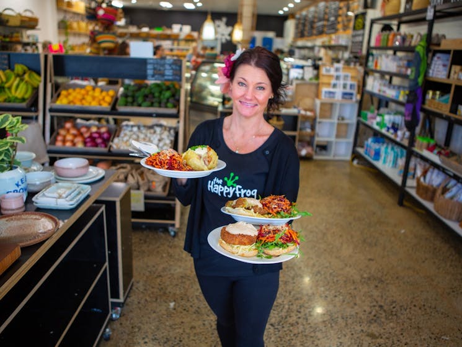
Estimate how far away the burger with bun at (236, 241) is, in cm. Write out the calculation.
Edge pixels: (218, 239), (256, 239)
Actual size ≈ 14.8 cm
Size in the image = 256 − 218 = 38 px
Focal length ≈ 400 px
Distance from the camera = focal length × actual size ÷ size in the image = 400 × 14.8 ÷ 38 = 155.8 cm
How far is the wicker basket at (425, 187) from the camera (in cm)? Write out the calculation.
Edge pixels: (422, 172), (432, 201)
Actual size ≈ 36.7 cm
Size in the image = √((432 − 422)² + (201 − 172)²) = 31 px
Distance from the camera = focal length × actual size ÷ size in the image = 400 × 36.7 ÷ 31 = 473.5 cm
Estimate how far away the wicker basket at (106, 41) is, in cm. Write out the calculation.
Edge pixels: (95, 40), (116, 40)
Actual size ≈ 30.1 cm
Size in the image = 116 − 95 = 21 px
Distance from the camera = focal length × actual size ÷ size in the image = 400 × 30.1 ÷ 21 = 573.3 cm
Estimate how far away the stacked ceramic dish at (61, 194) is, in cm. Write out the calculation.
Edge pixels: (34, 195), (88, 195)
Actual size ≈ 25.7 cm
Size in the image = 88 − 34 = 54 px
Distance from the camera = focal length × actual size ÷ size in the image = 400 × 25.7 ÷ 54 = 190.4 cm
